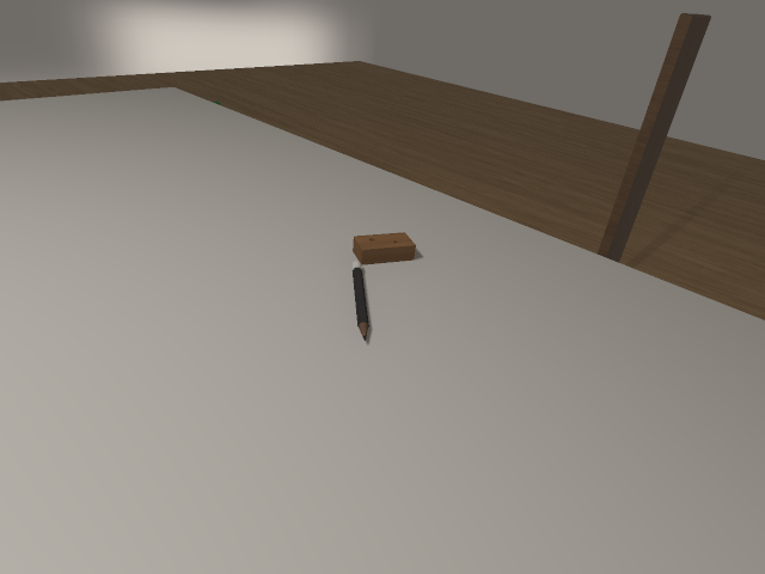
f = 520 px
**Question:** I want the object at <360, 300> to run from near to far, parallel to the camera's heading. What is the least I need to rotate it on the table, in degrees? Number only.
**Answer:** 9

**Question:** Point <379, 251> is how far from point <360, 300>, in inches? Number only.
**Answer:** 3.9

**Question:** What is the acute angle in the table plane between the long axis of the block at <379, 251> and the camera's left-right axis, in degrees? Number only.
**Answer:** 20

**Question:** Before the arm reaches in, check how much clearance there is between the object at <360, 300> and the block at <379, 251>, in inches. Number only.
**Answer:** 0.4

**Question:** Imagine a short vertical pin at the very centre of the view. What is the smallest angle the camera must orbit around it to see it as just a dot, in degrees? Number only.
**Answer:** 59

